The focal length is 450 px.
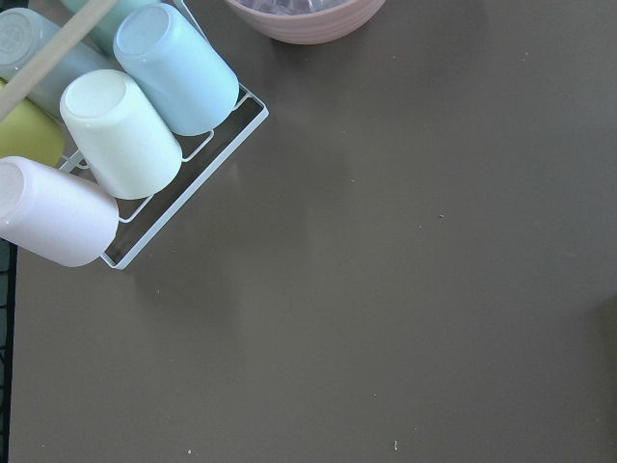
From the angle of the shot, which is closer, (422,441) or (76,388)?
(422,441)

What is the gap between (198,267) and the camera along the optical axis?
40.4 cm

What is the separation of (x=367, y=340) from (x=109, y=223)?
0.220 meters

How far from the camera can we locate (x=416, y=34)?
42.0 centimetres

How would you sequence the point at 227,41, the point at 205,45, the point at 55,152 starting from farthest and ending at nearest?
1. the point at 227,41
2. the point at 55,152
3. the point at 205,45

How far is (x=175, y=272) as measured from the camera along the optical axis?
40.6cm

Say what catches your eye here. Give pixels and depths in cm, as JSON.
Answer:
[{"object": "cup rack", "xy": [201, 185], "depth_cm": 41.8}]

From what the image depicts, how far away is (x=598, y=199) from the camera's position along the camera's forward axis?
0.366 m

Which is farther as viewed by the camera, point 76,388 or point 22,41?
point 76,388

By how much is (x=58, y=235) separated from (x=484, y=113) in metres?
0.354

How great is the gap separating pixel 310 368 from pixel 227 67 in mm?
248

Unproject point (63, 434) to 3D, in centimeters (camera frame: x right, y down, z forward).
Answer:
(-21.7, 17.7, 39.4)

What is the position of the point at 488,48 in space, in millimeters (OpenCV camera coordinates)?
(164, -169, 409)

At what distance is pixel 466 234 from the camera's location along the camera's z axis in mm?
375

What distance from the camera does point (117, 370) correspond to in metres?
0.396

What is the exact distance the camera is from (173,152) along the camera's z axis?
1.108 feet

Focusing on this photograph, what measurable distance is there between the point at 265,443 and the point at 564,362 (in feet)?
0.798

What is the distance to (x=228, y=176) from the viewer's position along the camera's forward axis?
41.7 centimetres
